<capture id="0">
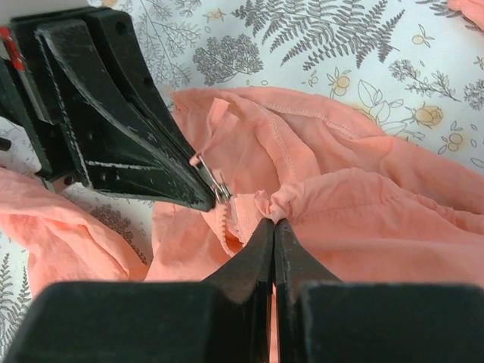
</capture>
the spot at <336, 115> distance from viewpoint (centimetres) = 25.5
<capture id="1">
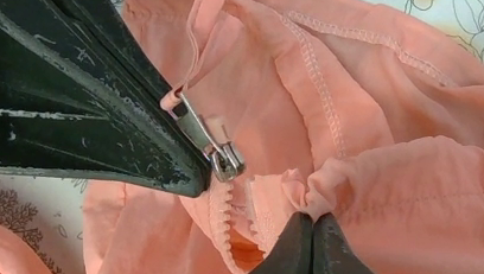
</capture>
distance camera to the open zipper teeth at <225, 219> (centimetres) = 16.9
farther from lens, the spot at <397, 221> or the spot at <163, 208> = spot at <163, 208>
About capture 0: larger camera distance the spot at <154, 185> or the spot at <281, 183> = spot at <281, 183>
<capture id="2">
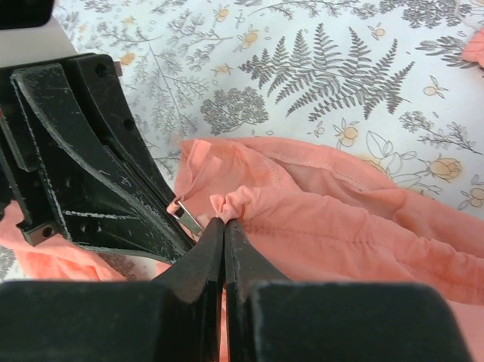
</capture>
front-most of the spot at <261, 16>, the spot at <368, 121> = spot at <368, 121>
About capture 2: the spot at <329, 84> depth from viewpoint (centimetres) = 29.4
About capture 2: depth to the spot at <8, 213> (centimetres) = 34.3
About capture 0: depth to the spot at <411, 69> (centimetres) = 24.5
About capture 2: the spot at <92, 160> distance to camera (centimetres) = 15.7
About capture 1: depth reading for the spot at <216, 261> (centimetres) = 21.7
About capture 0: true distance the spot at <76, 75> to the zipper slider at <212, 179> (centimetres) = 8.7
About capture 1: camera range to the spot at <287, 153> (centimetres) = 23.4
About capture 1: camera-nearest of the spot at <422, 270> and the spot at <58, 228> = spot at <422, 270>
